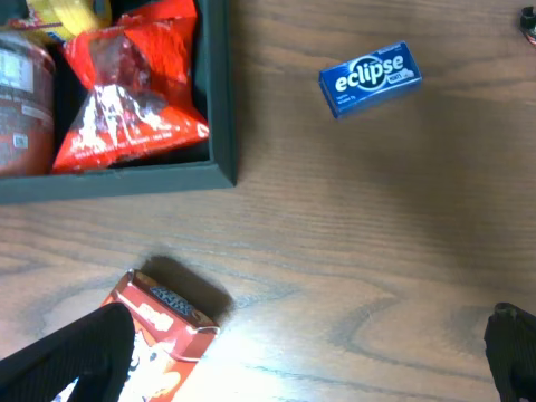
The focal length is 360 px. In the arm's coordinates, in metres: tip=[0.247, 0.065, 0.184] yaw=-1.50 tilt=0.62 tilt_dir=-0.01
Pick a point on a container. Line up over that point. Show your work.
Container: pixel (2, 65)
Spot straight below the gripper: (294, 290)
Gap right in the image ≈ -0.191 m
Gap up in the image ≈ 0.143 m
Image right, in the arm's axes = (cos(yaw), sin(yaw)) = (cos(-1.50), sin(-1.50)) = (0.071, -0.997)
Image up, in the arm's axes = (-sin(yaw), cos(yaw)) = (0.997, 0.071)
Move = gap right * image right + gap up * image up = -0.191 * (0.071, -0.997) + 0.143 * (0.997, 0.071) = (0.129, 0.201) m
Target = tip + move = (0.247, 0.065) + (0.129, 0.201) = (0.376, 0.266) m
Distance to move = sqrt(0.129^2 + 0.201^2) = 0.239 m
Lined up before the move (within 0.02 m)? 0.239 >= 0.02, so no
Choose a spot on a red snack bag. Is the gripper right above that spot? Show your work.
Red snack bag: pixel (139, 121)
Spot straight below the gripper: (294, 290)
Gap right in the image ≈ -0.103 m
Gap up in the image ≈ 0.111 m
Image right, in the arm's axes = (cos(yaw), sin(yaw)) = (cos(-1.50), sin(-1.50)) = (0.071, -0.997)
Image up, in the arm's axes = (-sin(yaw), cos(yaw)) = (0.997, 0.071)
Move = gap right * image right + gap up * image up = -0.103 * (0.071, -0.997) + 0.111 * (0.997, 0.071) = (0.103, 0.111) m
Target = tip + move = (0.247, 0.065) + (0.103, 0.111) = (0.350, 0.176) m
Distance to move = sqrt(0.103^2 + 0.111^2) = 0.151 m
Lined up (within 0.02 m)? 0.151 >= 0.02, so no
